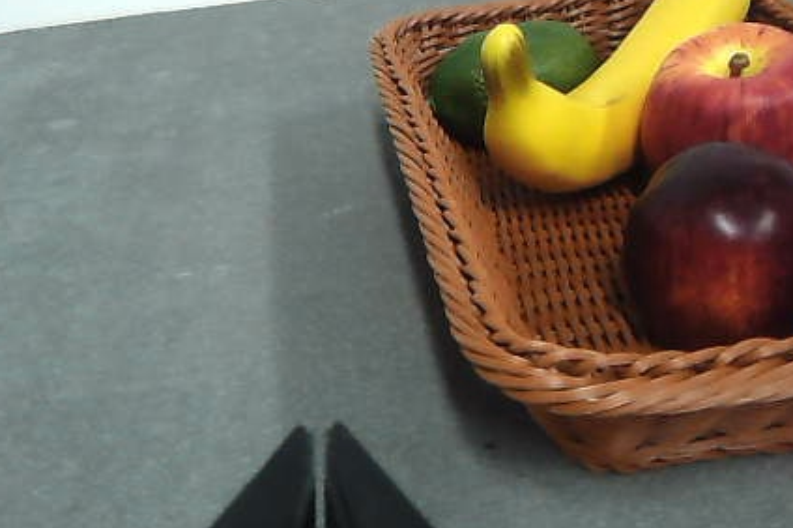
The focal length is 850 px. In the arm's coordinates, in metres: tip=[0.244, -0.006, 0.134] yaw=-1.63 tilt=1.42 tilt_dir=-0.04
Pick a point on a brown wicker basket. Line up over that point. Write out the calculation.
Brown wicker basket: pixel (532, 313)
Going straight down, the gripper lands: below the image
Offset right in the image ≈ 0.065 m
Offset up in the image ≈ 0.166 m
Image right, in the arm's axes = (cos(yaw), sin(yaw)) = (cos(-1.63), sin(-1.63)) = (-0.059, -0.998)
Image up, in the arm's axes = (-sin(yaw), cos(yaw)) = (0.998, -0.059)
Move = offset right × image right + offset up × image up = 0.065 × (-0.059, -0.998) + 0.166 × (0.998, -0.059) = (0.162, -0.075) m
Target = tip + move = (0.244, -0.006) + (0.162, -0.075) = (0.406, -0.081) m
Distance to move = √(0.162² + (-0.075)²) = 0.179 m
Lined up to begin with (within 0.02 m)? 0.179 ≥ 0.02, so no
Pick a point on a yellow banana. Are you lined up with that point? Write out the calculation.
Yellow banana: pixel (608, 77)
Going straight down, the gripper lands: below the image
Offset right in the image ≈ 0.119 m
Offset up in the image ≈ 0.262 m
Image right, in the arm's axes = (cos(yaw), sin(yaw)) = (cos(-1.63), sin(-1.63)) = (-0.059, -0.998)
Image up, in the arm's axes = (-sin(yaw), cos(yaw)) = (0.998, -0.059)
Move = offset right × image right + offset up × image up = 0.119 × (-0.059, -0.998) + 0.262 × (0.998, -0.059) = (0.254, -0.134) m
Target = tip + move = (0.244, -0.006) + (0.254, -0.134) = (0.498, -0.140) m
Distance to move = √(0.254² + (-0.134)²) = 0.287 m
Lined up (within 0.02 m)? 0.287 ≥ 0.02, so no
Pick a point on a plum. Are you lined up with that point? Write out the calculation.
Plum: pixel (724, 246)
Going straight down, the gripper lands: below the image
Offset right in the image ≈ 0.113 m
Offset up in the image ≈ 0.126 m
Image right, in the arm's axes = (cos(yaw), sin(yaw)) = (cos(-1.63), sin(-1.63)) = (-0.059, -0.998)
Image up, in the arm's axes = (-sin(yaw), cos(yaw)) = (0.998, -0.059)
Move = offset right × image right + offset up × image up = 0.113 × (-0.059, -0.998) + 0.126 × (0.998, -0.059) = (0.119, -0.120) m
Target = tip + move = (0.244, -0.006) + (0.119, -0.120) = (0.363, -0.126) m
Distance to move = √(0.119² + (-0.120)²) = 0.169 m
Lined up (within 0.02 m)? 0.169 ≥ 0.02, so no
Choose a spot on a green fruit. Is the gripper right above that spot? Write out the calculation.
Green fruit: pixel (563, 55)
Going straight down, the gripper lands: below the image
Offset right in the image ≈ 0.107 m
Offset up in the image ≈ 0.292 m
Image right, in the arm's axes = (cos(yaw), sin(yaw)) = (cos(-1.63), sin(-1.63)) = (-0.059, -0.998)
Image up, in the arm's axes = (-sin(yaw), cos(yaw)) = (0.998, -0.059)
Move = offset right × image right + offset up × image up = 0.107 × (-0.059, -0.998) + 0.292 × (0.998, -0.059) = (0.285, -0.124) m
Target = tip + move = (0.244, -0.006) + (0.285, -0.124) = (0.529, -0.130) m
Distance to move = √(0.285² + (-0.124)²) = 0.311 m
Lined up (within 0.02 m)? 0.311 ≥ 0.02, so no
